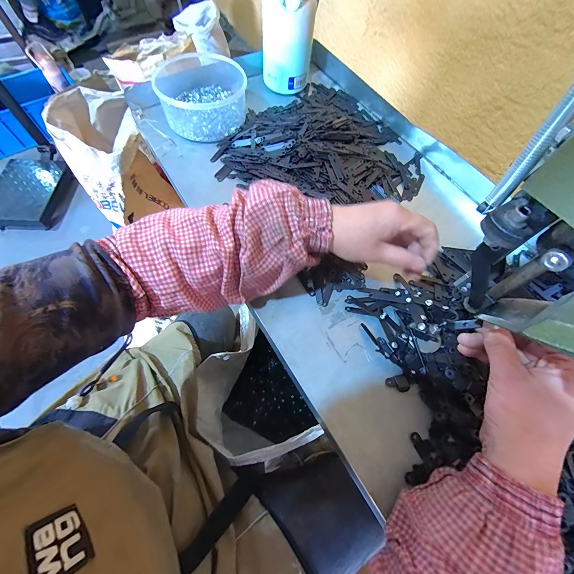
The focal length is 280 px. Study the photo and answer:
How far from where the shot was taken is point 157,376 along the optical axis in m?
0.513

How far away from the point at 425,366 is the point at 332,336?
0.352ft

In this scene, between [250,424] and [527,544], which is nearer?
[527,544]

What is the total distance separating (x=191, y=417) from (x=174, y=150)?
44.9 cm

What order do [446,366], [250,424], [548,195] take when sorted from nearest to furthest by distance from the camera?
[548,195] → [446,366] → [250,424]

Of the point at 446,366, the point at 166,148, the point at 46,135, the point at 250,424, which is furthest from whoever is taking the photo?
the point at 46,135

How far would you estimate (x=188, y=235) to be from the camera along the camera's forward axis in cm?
28.5

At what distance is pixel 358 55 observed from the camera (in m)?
1.352

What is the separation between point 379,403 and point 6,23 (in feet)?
9.649

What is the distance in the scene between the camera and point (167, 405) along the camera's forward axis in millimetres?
449

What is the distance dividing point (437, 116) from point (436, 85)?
0.114m

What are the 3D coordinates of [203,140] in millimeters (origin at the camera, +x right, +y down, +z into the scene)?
(-144, -254, 484)

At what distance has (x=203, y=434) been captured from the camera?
489 millimetres

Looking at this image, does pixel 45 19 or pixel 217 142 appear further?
pixel 45 19

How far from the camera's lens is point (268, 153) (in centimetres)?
45.6

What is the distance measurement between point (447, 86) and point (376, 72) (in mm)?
395

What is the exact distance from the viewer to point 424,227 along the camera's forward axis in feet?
0.925

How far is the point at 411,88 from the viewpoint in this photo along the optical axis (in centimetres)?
123.1

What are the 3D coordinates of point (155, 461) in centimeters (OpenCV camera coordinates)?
(-17.4, 23.0, 37.0)

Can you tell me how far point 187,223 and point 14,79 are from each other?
2.220 meters

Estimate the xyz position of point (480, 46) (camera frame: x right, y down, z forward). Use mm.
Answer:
(647, -806, 938)

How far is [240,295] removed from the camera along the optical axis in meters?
0.316

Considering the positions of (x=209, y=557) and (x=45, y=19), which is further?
(x=45, y=19)
